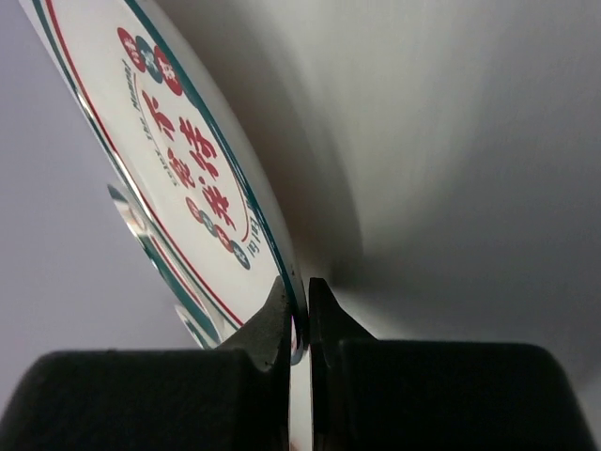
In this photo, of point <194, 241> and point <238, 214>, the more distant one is point <194, 241>.
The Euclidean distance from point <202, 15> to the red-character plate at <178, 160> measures 90 mm.
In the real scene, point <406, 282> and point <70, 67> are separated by 240 mm, point to point.
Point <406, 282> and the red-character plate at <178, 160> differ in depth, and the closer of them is point <406, 282>.
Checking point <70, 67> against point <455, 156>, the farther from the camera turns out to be point <70, 67>.
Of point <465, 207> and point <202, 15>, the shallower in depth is point <465, 207>.
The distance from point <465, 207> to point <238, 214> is 106 mm.
